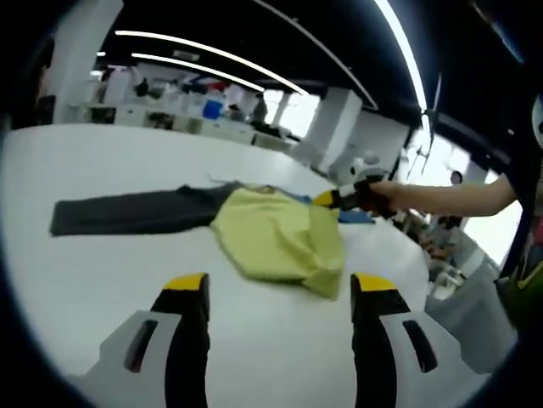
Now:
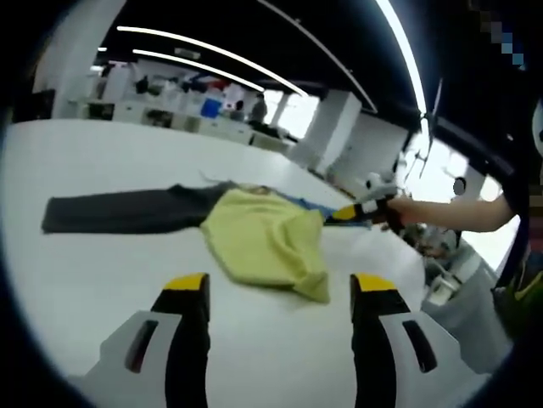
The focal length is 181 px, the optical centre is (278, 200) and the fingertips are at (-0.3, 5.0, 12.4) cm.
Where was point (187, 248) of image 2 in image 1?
[196, 247]
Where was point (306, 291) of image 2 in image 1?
[316, 286]
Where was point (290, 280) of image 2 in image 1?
[300, 274]
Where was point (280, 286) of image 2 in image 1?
[291, 281]
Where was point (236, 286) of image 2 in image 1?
[249, 283]
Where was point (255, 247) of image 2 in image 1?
[264, 244]
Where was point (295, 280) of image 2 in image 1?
[306, 274]
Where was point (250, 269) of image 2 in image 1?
[261, 265]
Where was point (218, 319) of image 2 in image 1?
[225, 316]
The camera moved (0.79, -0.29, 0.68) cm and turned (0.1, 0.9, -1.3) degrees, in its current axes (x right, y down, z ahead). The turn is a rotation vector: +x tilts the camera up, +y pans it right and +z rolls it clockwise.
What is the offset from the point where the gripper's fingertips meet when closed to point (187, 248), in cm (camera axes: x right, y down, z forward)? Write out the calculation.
In image 1: (196, 247)
Lens distortion: too large to triangulate
Depth ~ 22.7 cm
Right of the camera ~ -13.1 cm
Down from the camera ~ 6.9 cm
From the fingertips = (right, down, depth) - fingertips = (-13.1, 6.9, 22.7) - (-0.3, 5.0, 12.4) = (-12.8, 1.9, 10.3) cm
Between the fingers? no
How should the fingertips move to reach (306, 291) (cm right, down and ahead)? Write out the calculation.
In image 1: (316, 286)
Lens distortion: small
With the camera's turn undone = (316, 286) rotated by (-0.1, -0.9, 1.3) degrees = (311, 287)
Parallax in x = 311 - 306 = 5 px, too small to triangulate
Depth ~ 22.8 cm
Right of the camera ~ 3.9 cm
Down from the camera ~ 12.8 cm
From the fingertips = (right, down, depth) - fingertips = (3.9, 12.8, 22.8) - (-0.3, 5.0, 12.4) = (4.2, 7.8, 10.4) cm
Between the fingers? no
